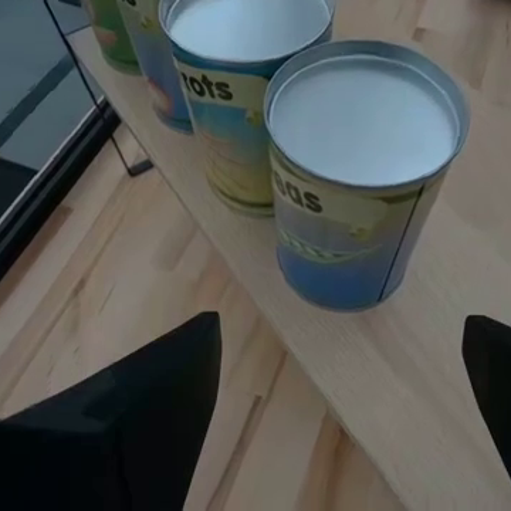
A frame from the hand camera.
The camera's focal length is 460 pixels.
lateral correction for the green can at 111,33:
left
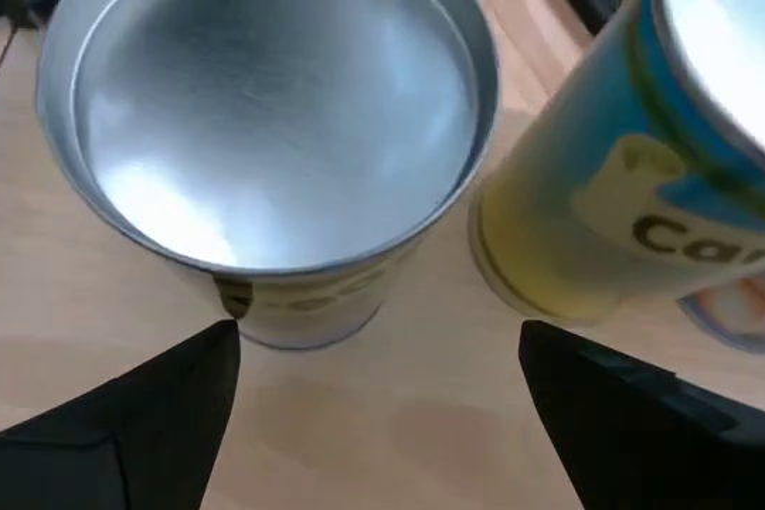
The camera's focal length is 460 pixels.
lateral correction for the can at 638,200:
right
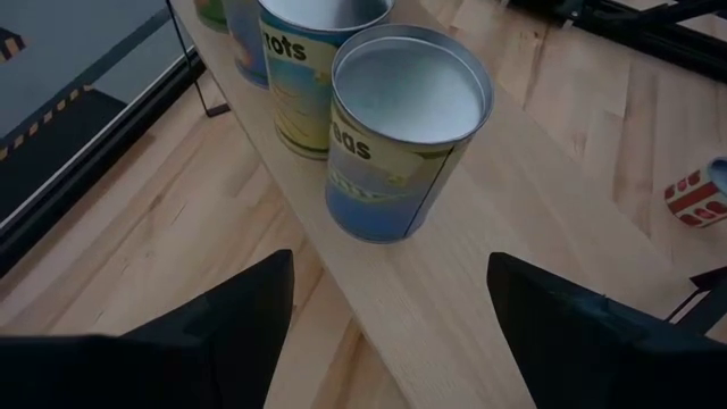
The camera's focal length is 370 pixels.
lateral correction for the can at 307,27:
left
